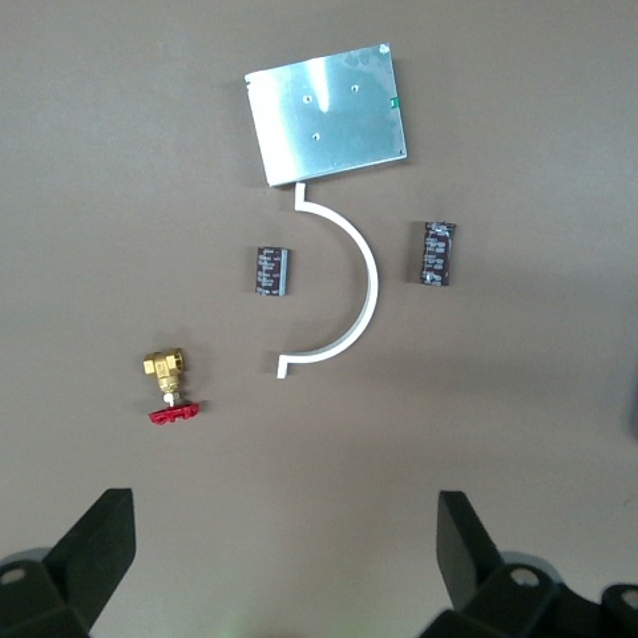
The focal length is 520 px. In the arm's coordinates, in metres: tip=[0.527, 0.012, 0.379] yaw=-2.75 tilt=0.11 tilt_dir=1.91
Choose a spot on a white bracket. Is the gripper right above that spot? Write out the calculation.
White bracket: pixel (330, 351)
Going straight down, the gripper lands at: (310, 310)
Error right in the picture ≈ 0.021 m
Error up in the picture ≈ -0.039 m
Picture right, in the arm's axes = (cos(yaw), sin(yaw)) = (cos(-2.75), sin(-2.75)) = (-0.924, -0.382)
Picture up, in the arm's axes = (-sin(yaw), cos(yaw)) = (0.382, -0.924)
Move = error right × picture right + error up × picture up = 0.021 × (-0.924, -0.382) + (-0.039) × (0.382, -0.924) = (-0.034, 0.028) m
New position = tip + move = (0.527, 0.012) + (-0.034, 0.028) = (0.493, 0.040) m
Distance to move = √((-0.034)² + 0.028²) = 0.044 m
Lined up (within 0.02 m)? 0.044 ≥ 0.02, so no
